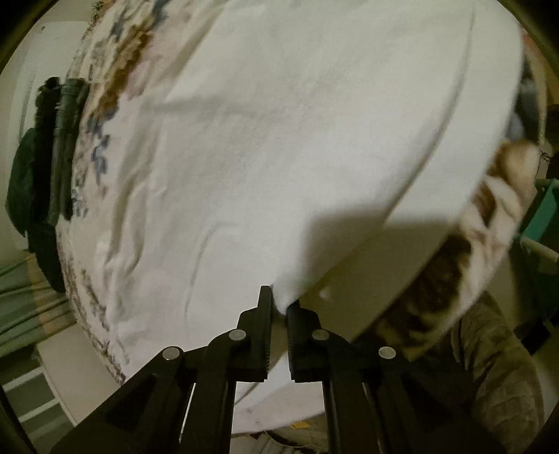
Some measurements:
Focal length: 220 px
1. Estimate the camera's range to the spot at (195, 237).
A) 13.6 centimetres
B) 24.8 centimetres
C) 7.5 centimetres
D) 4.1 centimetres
A
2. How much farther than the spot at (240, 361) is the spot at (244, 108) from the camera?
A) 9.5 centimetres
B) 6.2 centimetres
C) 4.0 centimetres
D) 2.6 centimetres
C
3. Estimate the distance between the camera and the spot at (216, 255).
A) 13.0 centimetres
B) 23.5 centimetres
A
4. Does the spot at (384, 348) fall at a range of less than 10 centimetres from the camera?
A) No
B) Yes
B
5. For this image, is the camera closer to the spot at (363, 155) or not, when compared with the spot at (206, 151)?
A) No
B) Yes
B
